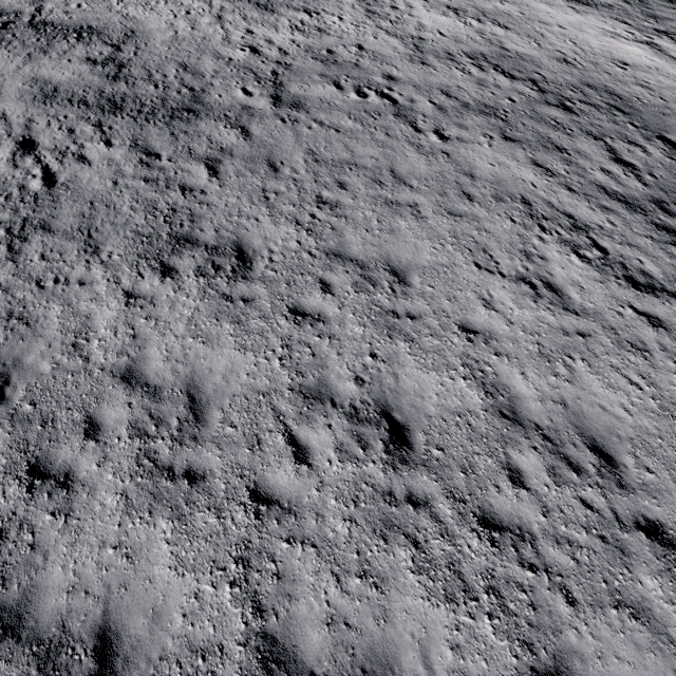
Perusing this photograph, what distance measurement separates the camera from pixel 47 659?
492cm

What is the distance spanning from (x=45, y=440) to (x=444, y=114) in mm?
15847

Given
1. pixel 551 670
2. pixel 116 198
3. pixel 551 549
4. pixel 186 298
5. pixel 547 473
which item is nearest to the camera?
pixel 551 670

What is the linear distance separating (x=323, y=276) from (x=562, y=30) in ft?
68.9

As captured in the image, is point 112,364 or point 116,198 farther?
point 116,198

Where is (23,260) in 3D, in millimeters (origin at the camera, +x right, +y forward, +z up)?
(-8128, 8742, 2008)

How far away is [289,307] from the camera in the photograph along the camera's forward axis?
326 inches

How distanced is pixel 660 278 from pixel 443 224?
5.98m

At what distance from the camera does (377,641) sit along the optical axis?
5.13 meters

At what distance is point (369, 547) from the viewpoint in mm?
5762

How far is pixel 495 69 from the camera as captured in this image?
49.9 feet

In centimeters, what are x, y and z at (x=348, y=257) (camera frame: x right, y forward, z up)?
(27, 919, 220)

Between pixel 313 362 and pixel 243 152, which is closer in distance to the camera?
pixel 313 362

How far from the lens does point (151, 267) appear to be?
28.8 feet

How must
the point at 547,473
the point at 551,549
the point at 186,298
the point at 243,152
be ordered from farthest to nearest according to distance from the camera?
the point at 243,152 → the point at 186,298 → the point at 547,473 → the point at 551,549

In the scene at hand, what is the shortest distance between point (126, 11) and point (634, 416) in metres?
26.8

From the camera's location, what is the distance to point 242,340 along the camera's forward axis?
25.5 ft

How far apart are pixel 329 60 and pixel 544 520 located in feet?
60.7

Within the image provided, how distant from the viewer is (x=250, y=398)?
708 cm

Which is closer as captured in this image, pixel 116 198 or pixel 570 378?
pixel 570 378

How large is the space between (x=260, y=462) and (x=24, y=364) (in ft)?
18.5

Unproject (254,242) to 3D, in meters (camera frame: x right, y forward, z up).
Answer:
(-2.32, 9.34, 2.64)

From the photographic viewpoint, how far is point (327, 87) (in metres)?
13.9
